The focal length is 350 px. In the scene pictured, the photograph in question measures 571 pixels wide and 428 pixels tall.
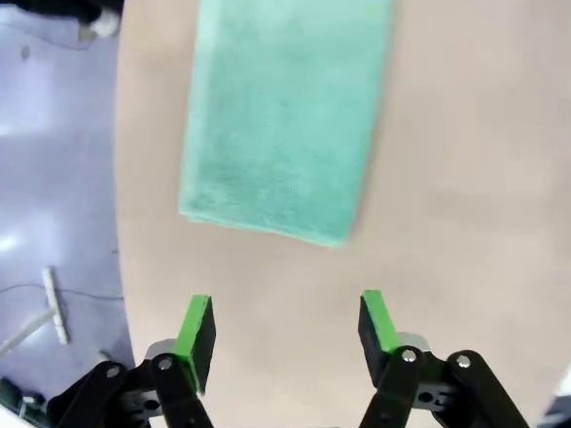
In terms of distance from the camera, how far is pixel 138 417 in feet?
0.310

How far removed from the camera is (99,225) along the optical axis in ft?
4.727

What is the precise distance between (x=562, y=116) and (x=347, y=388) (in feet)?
1.257

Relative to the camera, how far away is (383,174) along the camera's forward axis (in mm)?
308

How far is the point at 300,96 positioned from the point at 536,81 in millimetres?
227

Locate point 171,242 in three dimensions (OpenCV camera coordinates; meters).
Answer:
(-0.123, 0.031, 0.367)

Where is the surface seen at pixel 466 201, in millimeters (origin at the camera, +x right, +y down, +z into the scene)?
(169, -11, 301)

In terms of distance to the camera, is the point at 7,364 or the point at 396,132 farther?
the point at 7,364

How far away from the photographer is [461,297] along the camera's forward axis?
0.329 meters

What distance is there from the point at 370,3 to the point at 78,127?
145.3cm

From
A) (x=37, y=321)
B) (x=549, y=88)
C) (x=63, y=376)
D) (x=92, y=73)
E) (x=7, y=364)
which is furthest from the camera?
(x=7, y=364)

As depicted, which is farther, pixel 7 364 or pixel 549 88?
pixel 7 364

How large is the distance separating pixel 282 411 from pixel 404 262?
259mm

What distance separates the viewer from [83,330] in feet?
5.485

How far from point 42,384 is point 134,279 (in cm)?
256.9

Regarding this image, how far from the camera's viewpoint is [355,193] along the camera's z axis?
0.317 m

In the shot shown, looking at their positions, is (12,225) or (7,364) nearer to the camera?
(12,225)

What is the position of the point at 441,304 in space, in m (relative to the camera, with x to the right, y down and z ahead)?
(0.162, 0.094, 0.335)

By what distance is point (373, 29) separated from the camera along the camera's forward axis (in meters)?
0.269

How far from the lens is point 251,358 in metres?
0.394

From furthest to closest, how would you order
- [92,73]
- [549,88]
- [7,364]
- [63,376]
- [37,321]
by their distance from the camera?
[7,364], [63,376], [37,321], [92,73], [549,88]

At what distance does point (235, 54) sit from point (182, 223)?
17.7 centimetres

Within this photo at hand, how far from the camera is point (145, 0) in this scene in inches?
11.59
